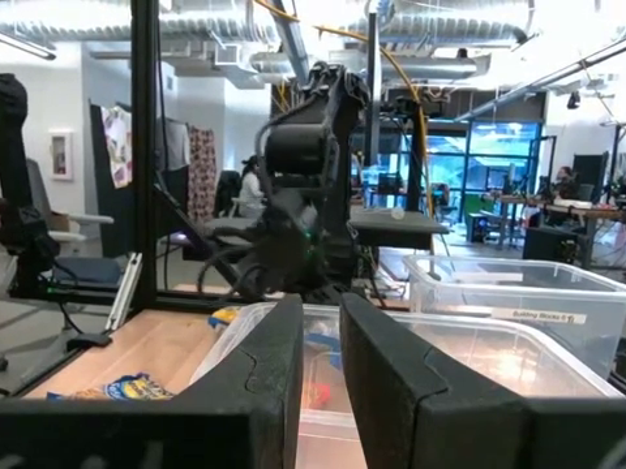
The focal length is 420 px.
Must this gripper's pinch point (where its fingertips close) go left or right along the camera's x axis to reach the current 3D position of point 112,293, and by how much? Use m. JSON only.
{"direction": "left", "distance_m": 0.386}

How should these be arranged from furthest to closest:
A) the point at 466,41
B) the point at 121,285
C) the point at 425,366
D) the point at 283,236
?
the point at 466,41 → the point at 121,285 → the point at 283,236 → the point at 425,366

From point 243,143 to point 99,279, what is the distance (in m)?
4.83

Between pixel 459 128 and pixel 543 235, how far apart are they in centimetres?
169.0

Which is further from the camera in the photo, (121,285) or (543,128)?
(543,128)

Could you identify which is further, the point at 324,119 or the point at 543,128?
the point at 543,128

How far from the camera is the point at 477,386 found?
6.3cm

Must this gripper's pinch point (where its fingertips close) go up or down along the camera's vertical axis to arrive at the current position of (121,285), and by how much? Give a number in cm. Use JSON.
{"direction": "down", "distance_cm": 7.1}

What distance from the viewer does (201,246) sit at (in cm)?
77.1

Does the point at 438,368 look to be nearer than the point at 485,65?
Yes

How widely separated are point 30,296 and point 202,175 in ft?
14.80

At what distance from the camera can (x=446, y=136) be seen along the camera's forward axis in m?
5.44

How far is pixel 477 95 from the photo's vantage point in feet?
17.72

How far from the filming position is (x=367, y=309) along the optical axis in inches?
3.74

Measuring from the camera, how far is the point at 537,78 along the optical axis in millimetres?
5059

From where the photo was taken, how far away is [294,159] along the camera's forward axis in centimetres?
47.6

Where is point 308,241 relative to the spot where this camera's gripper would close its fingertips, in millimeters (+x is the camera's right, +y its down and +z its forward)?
(-9, -11, 349)

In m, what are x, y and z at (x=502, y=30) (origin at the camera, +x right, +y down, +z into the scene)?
(1.855, -2.004, 4.260)

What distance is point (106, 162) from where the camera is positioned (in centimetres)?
364.4

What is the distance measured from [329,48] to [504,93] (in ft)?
7.47

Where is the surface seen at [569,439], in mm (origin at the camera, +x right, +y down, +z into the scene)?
(21, 17, 36)

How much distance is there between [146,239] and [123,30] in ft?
14.06

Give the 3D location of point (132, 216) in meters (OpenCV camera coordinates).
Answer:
(-0.336, -0.033, 0.764)

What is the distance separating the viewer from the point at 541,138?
5.28m

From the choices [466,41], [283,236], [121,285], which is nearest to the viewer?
[283,236]

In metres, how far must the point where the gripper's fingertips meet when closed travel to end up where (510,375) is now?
0.35

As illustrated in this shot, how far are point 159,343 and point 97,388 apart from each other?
14.7 centimetres
